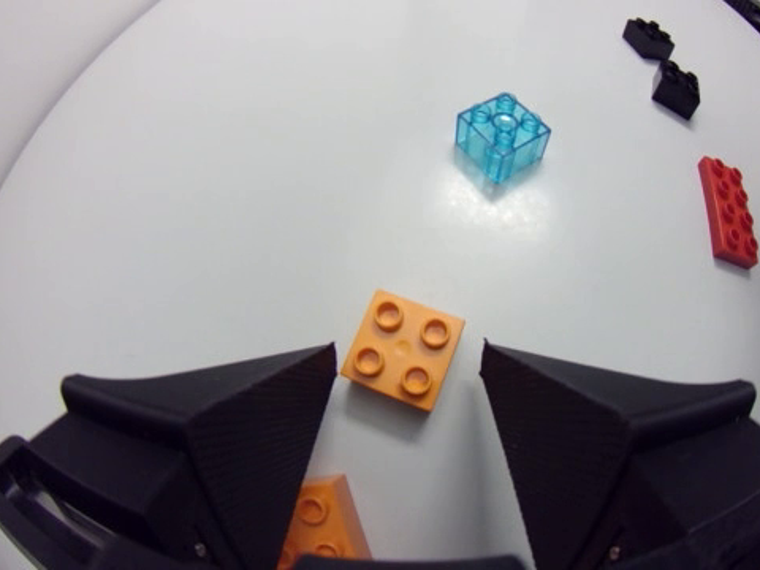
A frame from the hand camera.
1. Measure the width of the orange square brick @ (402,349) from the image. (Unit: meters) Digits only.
0.031
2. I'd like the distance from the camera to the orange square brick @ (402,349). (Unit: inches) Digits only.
4.3
